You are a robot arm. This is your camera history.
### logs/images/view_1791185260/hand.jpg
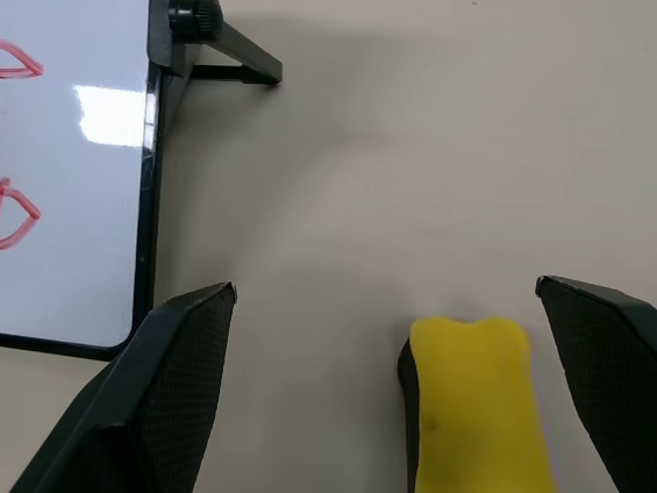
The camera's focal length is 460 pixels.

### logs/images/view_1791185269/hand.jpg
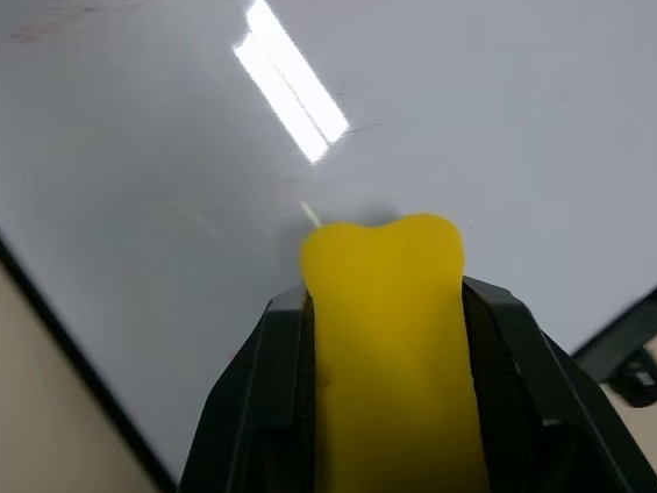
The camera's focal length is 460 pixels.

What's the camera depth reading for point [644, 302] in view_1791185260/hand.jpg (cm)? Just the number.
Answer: 7.4
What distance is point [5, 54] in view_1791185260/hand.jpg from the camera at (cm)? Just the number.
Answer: 14.5
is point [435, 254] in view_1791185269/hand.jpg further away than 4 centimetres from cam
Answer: Yes
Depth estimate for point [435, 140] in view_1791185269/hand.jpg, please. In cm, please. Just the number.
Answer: 11.9
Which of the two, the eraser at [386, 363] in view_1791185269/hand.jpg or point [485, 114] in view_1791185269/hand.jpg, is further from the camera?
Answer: point [485, 114] in view_1791185269/hand.jpg
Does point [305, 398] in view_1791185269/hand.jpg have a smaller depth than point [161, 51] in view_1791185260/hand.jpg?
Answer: Yes
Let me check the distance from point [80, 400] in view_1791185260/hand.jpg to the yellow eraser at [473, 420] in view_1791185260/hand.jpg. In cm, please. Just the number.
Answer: 10.0
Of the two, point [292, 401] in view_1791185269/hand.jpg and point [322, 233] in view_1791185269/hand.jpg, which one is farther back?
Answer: point [322, 233] in view_1791185269/hand.jpg
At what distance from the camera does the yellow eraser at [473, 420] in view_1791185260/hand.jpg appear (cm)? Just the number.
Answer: 12.4
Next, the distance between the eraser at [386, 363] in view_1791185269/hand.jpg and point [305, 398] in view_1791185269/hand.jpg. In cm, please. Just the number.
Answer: 1.9
